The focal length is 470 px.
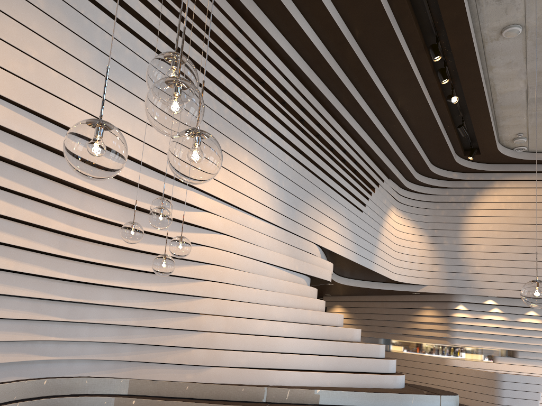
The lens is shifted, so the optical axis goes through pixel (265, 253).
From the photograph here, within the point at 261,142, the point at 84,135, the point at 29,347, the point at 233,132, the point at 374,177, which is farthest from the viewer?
the point at 374,177

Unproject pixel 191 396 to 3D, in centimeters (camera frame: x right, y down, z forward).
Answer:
(-77, 149, 486)

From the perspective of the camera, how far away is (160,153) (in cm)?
429

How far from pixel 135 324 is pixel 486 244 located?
9.63m

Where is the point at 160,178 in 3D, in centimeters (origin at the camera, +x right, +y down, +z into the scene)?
(-98, -70, 436)

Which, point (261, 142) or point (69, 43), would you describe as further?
point (261, 142)

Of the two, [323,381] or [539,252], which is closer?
[323,381]

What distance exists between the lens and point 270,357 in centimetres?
526

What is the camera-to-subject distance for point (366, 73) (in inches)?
289

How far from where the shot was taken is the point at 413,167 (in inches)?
440

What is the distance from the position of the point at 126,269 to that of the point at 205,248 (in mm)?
850

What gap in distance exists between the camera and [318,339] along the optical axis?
615 centimetres

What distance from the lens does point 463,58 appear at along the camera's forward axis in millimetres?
7320

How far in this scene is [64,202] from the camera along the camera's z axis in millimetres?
3666

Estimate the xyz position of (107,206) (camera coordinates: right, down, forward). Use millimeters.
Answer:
(-1376, -409, 4054)

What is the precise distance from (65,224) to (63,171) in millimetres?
455

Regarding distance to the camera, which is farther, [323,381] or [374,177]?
[374,177]

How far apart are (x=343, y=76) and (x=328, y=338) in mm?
4126

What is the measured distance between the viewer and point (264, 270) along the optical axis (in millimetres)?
5894

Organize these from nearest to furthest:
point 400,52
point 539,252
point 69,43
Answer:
point 69,43, point 400,52, point 539,252

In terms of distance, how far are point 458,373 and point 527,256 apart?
10.9 feet

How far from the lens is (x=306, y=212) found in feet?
23.0

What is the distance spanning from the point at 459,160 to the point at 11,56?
33.8ft
